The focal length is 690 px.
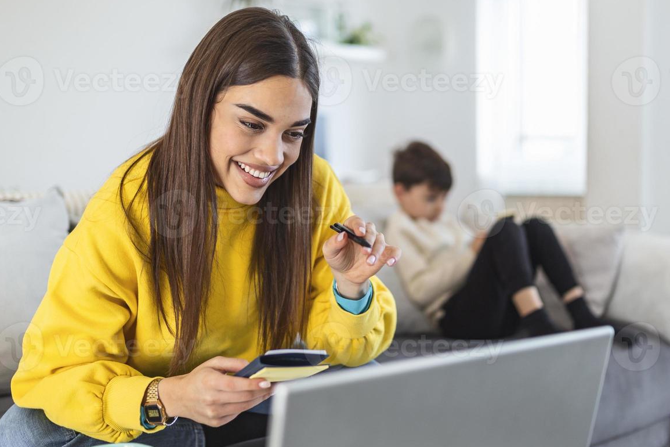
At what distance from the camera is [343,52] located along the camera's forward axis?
12.7ft

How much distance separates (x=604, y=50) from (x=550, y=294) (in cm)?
96

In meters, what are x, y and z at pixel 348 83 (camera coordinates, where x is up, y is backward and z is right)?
(0.82, -4.05, 0.08)

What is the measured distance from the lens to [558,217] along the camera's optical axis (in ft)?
11.3

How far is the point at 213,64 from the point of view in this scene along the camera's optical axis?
1067mm

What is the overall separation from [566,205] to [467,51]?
1.11 meters

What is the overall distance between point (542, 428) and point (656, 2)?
2202 mm

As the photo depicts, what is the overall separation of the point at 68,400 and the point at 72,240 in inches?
10.0

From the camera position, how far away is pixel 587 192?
2617 mm

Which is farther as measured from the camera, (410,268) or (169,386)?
(410,268)

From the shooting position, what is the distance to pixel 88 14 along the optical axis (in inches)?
126

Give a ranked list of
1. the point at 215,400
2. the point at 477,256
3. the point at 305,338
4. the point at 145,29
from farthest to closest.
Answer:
the point at 145,29, the point at 477,256, the point at 305,338, the point at 215,400

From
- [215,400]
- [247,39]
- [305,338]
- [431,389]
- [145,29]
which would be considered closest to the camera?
[431,389]

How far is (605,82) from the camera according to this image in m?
2.51

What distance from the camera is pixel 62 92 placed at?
3157mm

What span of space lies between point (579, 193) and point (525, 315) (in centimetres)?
156

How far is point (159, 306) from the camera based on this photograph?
1.11 meters

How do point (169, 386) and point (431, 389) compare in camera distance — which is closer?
point (431, 389)

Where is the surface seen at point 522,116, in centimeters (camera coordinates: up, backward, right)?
(58, -375, 103)

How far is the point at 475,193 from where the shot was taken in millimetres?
3951

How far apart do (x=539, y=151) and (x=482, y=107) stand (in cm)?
48

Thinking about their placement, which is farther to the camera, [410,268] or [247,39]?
[410,268]

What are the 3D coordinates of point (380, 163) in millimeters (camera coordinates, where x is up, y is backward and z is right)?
(363, -4223, 281)
